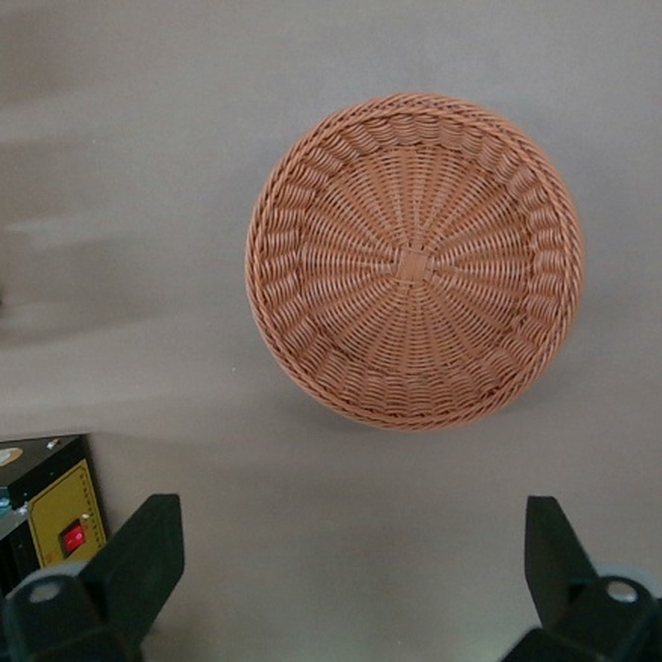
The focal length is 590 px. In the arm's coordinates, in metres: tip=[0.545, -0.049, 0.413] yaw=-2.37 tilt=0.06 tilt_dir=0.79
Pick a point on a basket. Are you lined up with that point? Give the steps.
Basket: pixel (413, 267)
Where the gripper would land: (410, 301)
Gap right in the image ≈ 0.004 m
Gap up in the image ≈ 0.033 m
Image right, in the arm's axes = (cos(yaw), sin(yaw)) = (cos(-2.37), sin(-2.37)) = (-0.717, -0.697)
Image up, in the arm's axes = (-sin(yaw), cos(yaw)) = (0.697, -0.717)
Move = gap right × image right + gap up × image up = 0.004 × (-0.717, -0.697) + 0.033 × (0.697, -0.717) = (0.020, -0.026) m
Goal = tip + move = (0.545, -0.049) + (0.020, -0.026) = (0.565, -0.075) m
Length of the move = √(0.020² + (-0.026)²) = 0.033 m
Lined up (within 0.02 m)? 0.033 ≥ 0.02, so no
